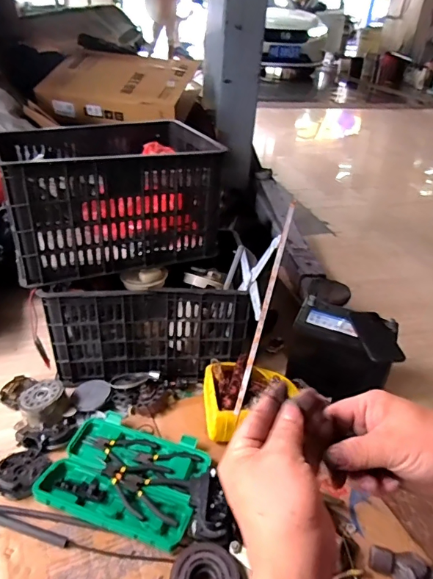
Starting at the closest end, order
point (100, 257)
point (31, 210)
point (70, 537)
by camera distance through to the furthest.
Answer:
point (70, 537) < point (31, 210) < point (100, 257)

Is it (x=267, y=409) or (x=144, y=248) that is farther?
(x=144, y=248)

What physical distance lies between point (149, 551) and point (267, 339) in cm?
66.2

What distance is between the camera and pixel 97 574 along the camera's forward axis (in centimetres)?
73.1

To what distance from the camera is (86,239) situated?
3.170 ft

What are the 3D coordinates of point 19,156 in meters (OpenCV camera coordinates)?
(-0.512, -0.346, 1.086)

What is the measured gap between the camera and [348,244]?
197.4 centimetres

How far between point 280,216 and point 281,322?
2.020 ft

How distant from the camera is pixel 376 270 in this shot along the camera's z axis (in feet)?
6.12

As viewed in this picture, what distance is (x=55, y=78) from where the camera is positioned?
1759 mm

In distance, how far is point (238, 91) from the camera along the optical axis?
1.78m

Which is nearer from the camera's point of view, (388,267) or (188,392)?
(188,392)

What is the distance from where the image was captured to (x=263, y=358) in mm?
1211

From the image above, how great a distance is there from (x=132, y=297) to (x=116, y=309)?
5.7 cm

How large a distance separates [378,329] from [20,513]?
0.83 metres

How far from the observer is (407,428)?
353mm

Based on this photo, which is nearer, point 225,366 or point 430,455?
point 430,455

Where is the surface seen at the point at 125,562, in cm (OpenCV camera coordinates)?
(-15.7, 46.6, 74.9)

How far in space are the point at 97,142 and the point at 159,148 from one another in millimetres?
230

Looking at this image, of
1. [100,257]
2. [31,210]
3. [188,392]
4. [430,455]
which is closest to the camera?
[430,455]

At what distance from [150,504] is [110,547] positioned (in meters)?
0.09

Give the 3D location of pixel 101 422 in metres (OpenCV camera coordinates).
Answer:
(-0.262, 0.302, 0.981)

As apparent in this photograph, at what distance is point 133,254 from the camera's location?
3.396 ft
